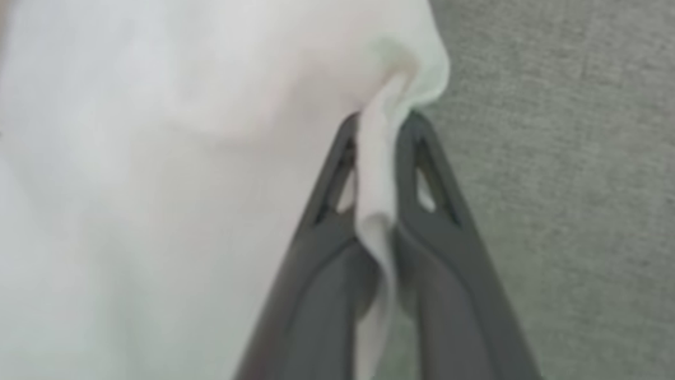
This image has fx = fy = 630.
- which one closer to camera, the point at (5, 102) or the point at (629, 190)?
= point at (5, 102)
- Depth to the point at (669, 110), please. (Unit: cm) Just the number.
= 14
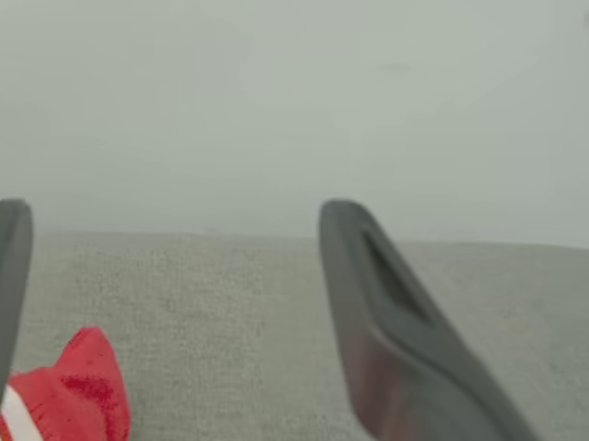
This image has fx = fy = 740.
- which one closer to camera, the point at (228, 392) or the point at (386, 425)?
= point at (386, 425)
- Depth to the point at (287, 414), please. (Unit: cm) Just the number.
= 32
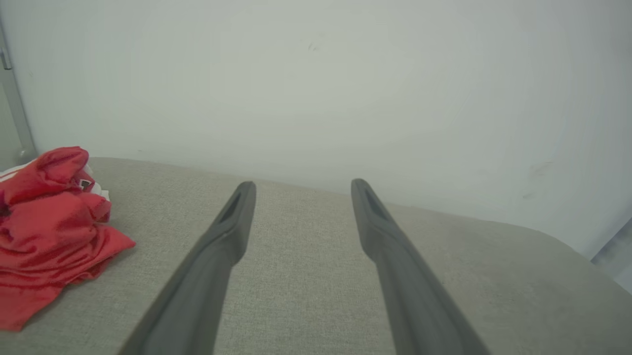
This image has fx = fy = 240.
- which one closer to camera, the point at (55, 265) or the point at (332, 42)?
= point at (55, 265)
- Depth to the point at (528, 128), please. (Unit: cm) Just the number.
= 63
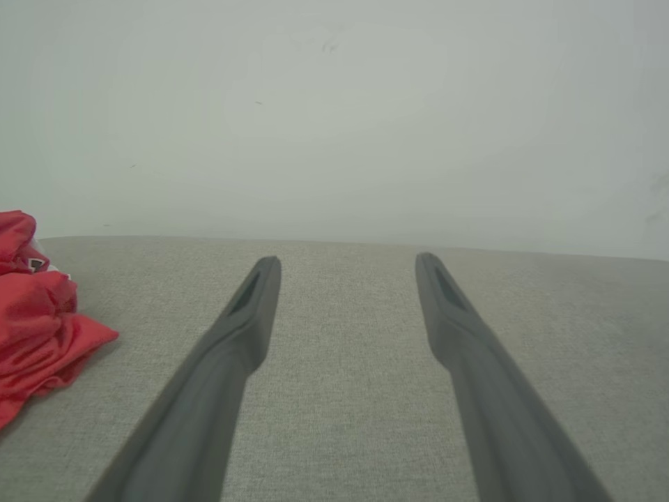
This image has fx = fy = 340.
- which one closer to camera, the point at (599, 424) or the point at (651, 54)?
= point at (599, 424)
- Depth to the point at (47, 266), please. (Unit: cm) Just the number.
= 31
